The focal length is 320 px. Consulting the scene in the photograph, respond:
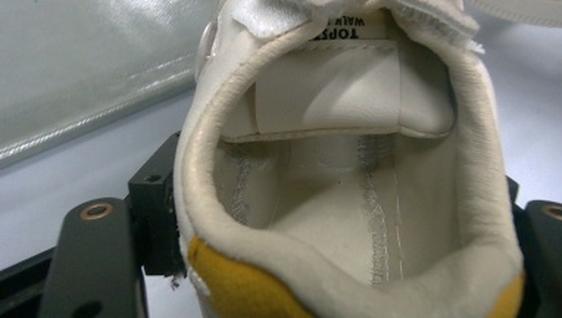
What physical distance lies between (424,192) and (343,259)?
0.029 metres

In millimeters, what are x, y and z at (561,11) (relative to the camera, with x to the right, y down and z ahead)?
(126, -67, 139)

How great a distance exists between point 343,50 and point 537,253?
5.6cm

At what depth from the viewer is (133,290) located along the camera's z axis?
0.178 feet

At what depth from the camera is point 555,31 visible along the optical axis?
0.814 ft

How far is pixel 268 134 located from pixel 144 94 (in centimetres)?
13.0

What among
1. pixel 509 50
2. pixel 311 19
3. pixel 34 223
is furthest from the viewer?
pixel 509 50

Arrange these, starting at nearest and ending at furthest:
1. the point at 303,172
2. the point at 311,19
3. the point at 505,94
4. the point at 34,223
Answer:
the point at 311,19 < the point at 303,172 < the point at 34,223 < the point at 505,94

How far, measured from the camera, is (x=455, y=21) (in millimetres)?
62

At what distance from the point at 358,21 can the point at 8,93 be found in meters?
0.192

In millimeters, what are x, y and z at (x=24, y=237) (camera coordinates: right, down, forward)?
(-113, 35, 143)

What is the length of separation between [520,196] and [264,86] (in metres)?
0.180

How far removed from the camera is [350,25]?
2.70 inches

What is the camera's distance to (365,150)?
10.1cm

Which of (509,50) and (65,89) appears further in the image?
(509,50)

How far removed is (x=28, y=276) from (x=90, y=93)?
0.131 meters

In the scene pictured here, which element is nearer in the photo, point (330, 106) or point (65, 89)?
point (330, 106)

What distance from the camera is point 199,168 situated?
2.49 inches

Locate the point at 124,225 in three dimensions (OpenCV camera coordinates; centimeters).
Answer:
(-3.4, 1.5, 7.0)

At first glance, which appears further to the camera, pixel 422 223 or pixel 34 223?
pixel 34 223

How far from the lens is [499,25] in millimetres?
244

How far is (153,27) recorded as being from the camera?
20.3 centimetres

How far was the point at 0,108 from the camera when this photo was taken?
16.7 centimetres
